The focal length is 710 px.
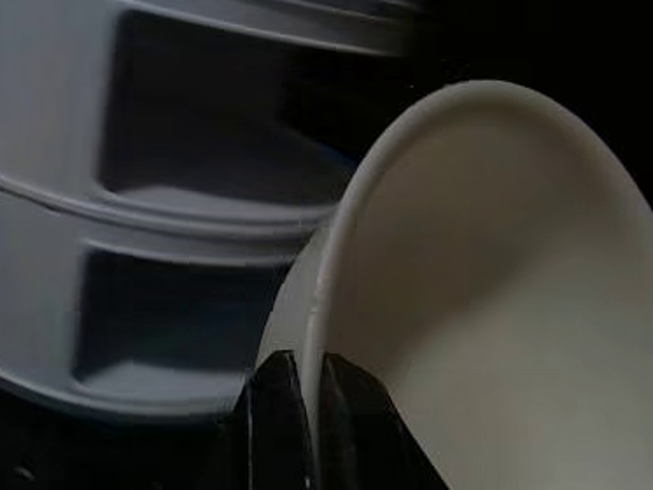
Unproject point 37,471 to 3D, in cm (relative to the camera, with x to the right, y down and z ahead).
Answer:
(-12.2, 9.5, 28.5)

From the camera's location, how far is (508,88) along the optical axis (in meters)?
0.135

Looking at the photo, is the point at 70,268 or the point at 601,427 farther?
the point at 70,268

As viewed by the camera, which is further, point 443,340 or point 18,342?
point 18,342

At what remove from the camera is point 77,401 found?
32.6 centimetres

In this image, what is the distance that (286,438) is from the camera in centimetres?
7.9

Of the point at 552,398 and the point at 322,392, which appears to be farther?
the point at 552,398

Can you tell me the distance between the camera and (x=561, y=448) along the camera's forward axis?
7.01 inches

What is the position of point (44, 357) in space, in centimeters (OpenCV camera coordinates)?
(-13.5, 5.4, 32.6)

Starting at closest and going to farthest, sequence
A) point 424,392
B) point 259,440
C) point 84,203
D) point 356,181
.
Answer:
point 259,440 < point 356,181 < point 424,392 < point 84,203

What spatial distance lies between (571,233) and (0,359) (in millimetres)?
270

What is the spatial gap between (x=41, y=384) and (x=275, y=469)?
28.7 cm

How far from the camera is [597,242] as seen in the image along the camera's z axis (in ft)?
0.561

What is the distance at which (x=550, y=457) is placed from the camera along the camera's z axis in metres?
0.177

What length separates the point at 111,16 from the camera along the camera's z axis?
0.928 feet

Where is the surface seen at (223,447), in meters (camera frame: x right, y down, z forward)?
(-0.012, 0.023, 0.079)

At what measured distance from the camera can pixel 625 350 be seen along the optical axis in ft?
0.584

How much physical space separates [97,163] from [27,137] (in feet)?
0.103

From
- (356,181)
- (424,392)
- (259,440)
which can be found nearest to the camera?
(259,440)

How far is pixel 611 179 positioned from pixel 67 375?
261mm

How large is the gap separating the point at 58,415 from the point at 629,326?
25.1cm

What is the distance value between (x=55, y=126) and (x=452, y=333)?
0.206m

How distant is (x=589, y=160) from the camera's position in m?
0.154
